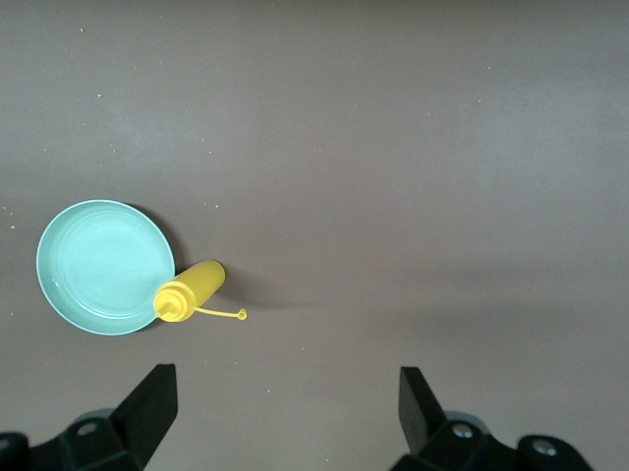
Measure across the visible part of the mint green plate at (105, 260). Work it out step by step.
True span ≈ 19.7 cm
Edge pixels: (76, 326), (129, 206)
Span in pixels = √((129 - 76)² + (326 - 206)²) = 131 px
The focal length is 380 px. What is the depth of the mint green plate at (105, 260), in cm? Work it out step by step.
Distance from the camera = focal length × true span / span in pixels = 380 × 19.7 / 131 = 57.1 cm
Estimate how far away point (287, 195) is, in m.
0.544
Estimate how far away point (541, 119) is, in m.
0.528
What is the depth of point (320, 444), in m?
0.599
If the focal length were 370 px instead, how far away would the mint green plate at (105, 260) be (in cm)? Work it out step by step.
Distance from the camera = focal length × true span / span in pixels = 370 × 19.7 / 131 = 55.6 cm
